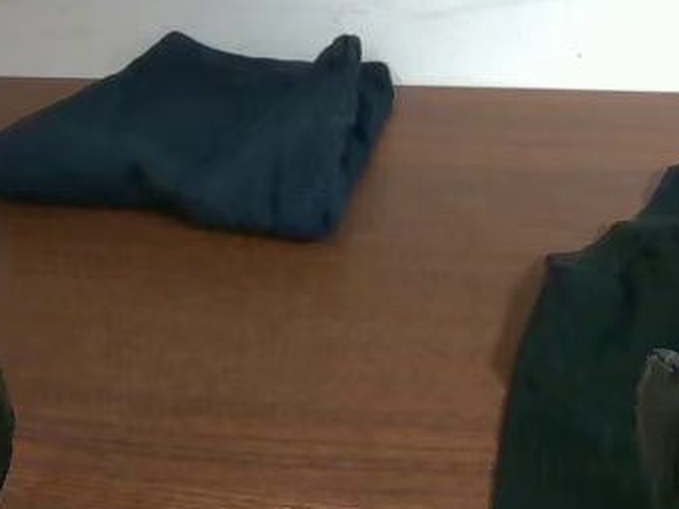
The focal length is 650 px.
the dark garment at (222,138) lateral side relative to the gripper: left
gripper approach offset of the dark garment at (222,138) (millimeters): 363
